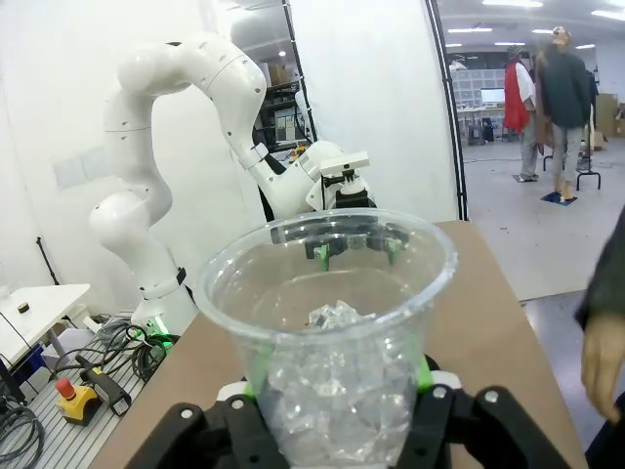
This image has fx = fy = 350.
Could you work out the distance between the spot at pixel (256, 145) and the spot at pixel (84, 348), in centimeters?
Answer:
71.6
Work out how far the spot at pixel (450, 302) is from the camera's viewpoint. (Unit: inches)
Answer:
21.1
